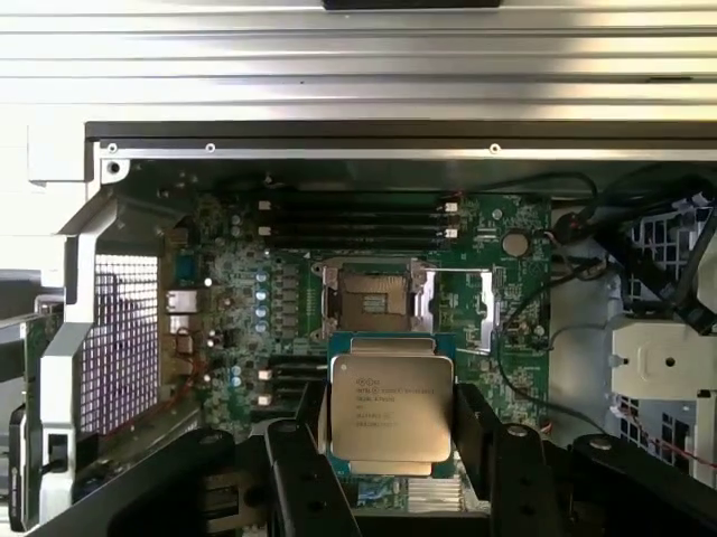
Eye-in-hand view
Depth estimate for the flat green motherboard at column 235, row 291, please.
About 36.9cm.
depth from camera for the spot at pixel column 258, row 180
About 33.5cm.
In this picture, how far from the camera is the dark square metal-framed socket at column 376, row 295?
About 36.0cm.
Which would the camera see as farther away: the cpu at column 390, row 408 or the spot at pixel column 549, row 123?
The spot at pixel column 549, row 123.
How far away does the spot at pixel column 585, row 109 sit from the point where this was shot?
About 37.3cm.
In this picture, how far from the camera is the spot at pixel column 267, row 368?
About 36.0cm.
